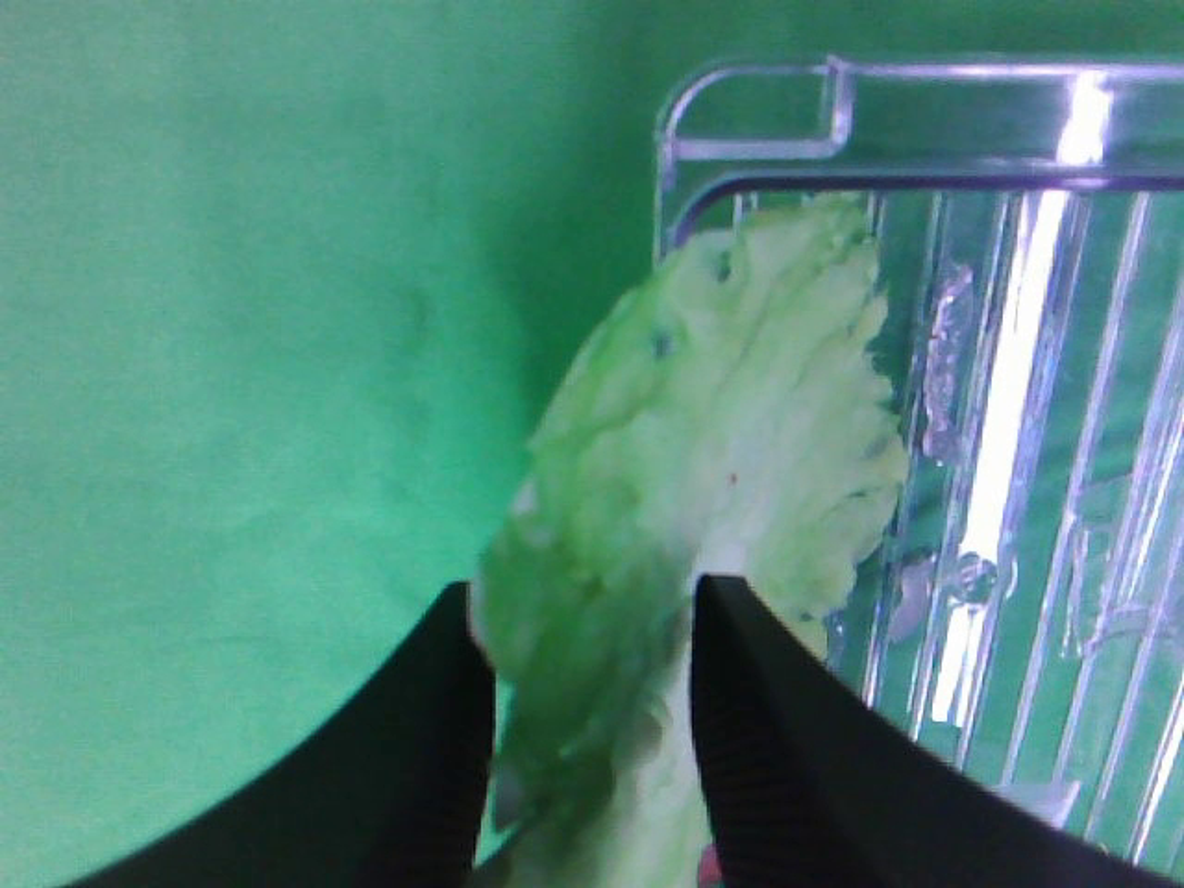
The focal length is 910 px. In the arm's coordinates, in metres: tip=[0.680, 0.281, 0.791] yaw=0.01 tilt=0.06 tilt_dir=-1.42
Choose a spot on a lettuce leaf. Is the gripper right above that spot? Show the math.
Lettuce leaf: at (722, 463)
Going straight down, the gripper lands at: (587, 643)
Gap right in the picture ≈ 0.017 m
Gap up in the picture ≈ 0.023 m
Picture right, in the arm's axes = (cos(yaw), sin(yaw)) = (cos(0.01), sin(0.01)) = (1.000, 0.010)
Picture up, in the arm's axes = (-sin(yaw), cos(yaw)) = (-0.010, 1.000)
Move = gap right × picture right + gap up × picture up = 0.017 × (1.000, 0.010) + 0.023 × (-0.010, 1.000) = (0.017, 0.023) m
Target = tip + move = (0.680, 0.281) + (0.017, 0.023) = (0.697, 0.304) m
Length of the move = √(0.017² + 0.023²) = 0.029 m
Lined up (within 0.02 m)? 0.029 ≥ 0.02, so no
